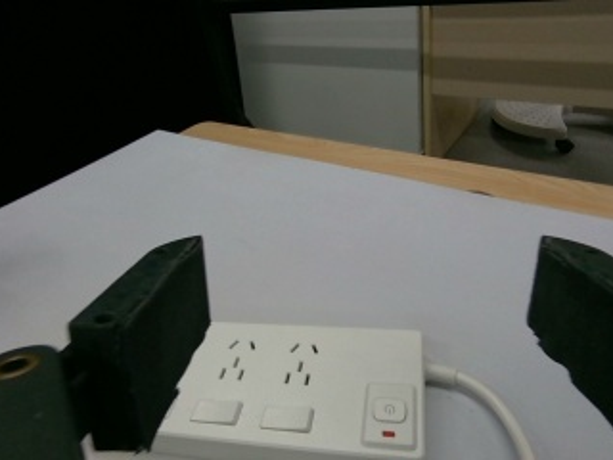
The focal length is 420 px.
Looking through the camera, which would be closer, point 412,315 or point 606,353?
point 606,353

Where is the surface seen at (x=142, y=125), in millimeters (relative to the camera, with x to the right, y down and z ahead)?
(-531, -340, 1383)

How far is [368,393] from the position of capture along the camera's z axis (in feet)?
0.79

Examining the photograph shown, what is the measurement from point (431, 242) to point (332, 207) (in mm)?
120

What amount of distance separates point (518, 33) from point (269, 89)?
1.04 meters

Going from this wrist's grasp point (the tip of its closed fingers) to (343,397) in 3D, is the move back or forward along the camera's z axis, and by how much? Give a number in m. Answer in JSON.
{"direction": "forward", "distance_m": 0.131}

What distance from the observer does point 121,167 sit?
2.099ft

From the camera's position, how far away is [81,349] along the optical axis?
0.07 metres

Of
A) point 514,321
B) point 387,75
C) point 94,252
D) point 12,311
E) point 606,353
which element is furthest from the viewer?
point 387,75

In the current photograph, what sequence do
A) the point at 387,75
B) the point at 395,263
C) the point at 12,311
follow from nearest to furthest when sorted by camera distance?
the point at 395,263 → the point at 12,311 → the point at 387,75

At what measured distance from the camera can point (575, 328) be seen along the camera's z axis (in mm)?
80

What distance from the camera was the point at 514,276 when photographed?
0.33m

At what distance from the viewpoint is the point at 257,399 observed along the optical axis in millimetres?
253

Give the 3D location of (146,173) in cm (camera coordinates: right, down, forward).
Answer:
(-22.8, -8.1, 60.8)

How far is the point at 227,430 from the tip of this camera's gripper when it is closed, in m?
0.18

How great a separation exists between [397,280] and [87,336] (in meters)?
0.30

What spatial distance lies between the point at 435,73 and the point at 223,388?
1453 mm

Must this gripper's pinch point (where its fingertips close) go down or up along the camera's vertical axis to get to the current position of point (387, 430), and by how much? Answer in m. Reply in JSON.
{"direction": "down", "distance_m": 0.101}

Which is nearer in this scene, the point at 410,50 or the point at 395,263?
the point at 395,263

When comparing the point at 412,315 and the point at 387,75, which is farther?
the point at 387,75

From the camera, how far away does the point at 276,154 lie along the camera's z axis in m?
0.59

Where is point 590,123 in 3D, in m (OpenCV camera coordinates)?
(1.285, -0.481, 1.797)

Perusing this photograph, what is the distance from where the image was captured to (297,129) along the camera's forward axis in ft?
6.26

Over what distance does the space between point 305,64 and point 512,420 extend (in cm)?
168.1

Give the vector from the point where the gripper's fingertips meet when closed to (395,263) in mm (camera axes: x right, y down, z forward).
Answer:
(63, 23, 252)

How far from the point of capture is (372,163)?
1.823 feet

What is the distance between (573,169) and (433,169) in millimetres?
1333
